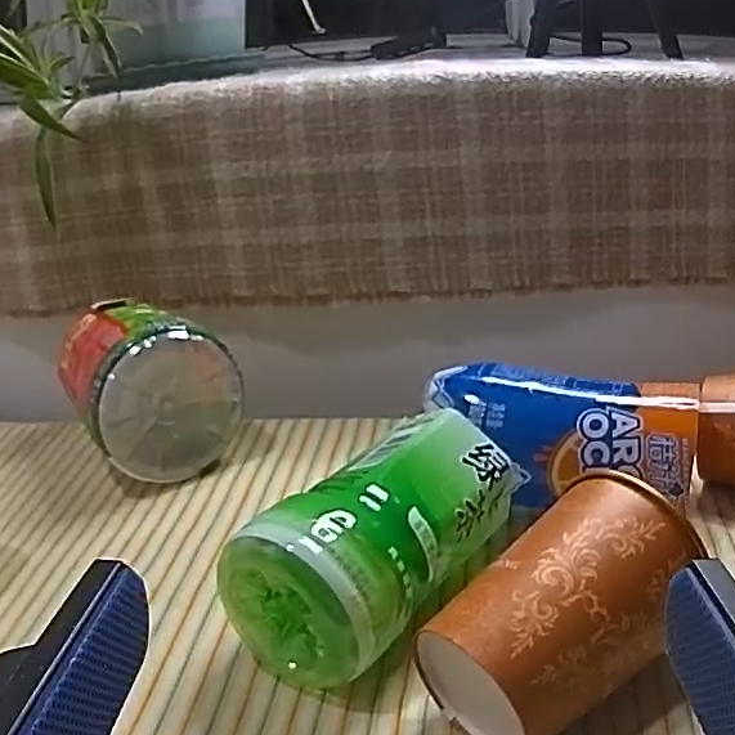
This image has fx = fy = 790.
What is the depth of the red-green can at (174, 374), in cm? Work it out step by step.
Real size ~ 8.3 cm
Opposite edges: (82, 425), (226, 346)
Apparent size = sqrt((226 - 82)**2 + (425 - 346)**2) = 164 px
Distance = focal length * real size / apparent size = 790 * 8.3 / 164 = 40.0 cm
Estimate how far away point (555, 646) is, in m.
0.22
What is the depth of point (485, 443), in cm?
32.4
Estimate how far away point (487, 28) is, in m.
1.14
